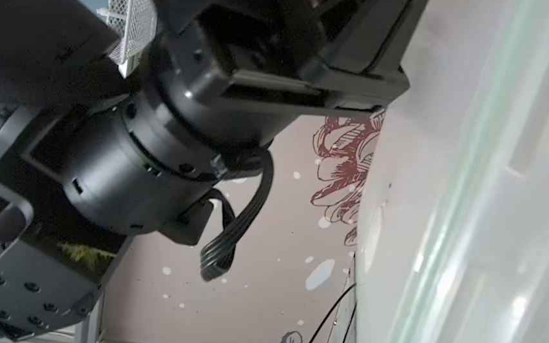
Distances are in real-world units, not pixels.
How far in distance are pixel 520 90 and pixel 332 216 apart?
0.610 meters

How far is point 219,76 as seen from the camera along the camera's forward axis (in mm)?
131

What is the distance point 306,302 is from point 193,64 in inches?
26.86

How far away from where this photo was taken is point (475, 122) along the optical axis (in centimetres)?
9.3

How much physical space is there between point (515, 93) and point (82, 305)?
19.7cm

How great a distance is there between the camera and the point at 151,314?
2.721ft

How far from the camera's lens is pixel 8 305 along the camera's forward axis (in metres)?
0.224

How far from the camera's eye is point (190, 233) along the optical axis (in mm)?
219

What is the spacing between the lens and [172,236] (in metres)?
0.217

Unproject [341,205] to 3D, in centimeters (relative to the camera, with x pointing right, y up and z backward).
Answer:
(10.9, -4.9, -67.6)

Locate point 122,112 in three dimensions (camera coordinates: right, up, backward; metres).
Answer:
(-0.051, 0.021, -0.172)

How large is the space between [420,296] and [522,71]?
6.9cm

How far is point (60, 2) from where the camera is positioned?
17.3 centimetres

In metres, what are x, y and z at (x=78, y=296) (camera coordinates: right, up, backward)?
(-0.077, -0.047, -0.214)

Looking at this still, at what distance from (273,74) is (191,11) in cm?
2.8

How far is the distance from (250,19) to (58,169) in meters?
0.103

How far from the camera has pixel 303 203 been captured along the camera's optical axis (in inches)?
26.98

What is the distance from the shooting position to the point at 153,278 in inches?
31.28
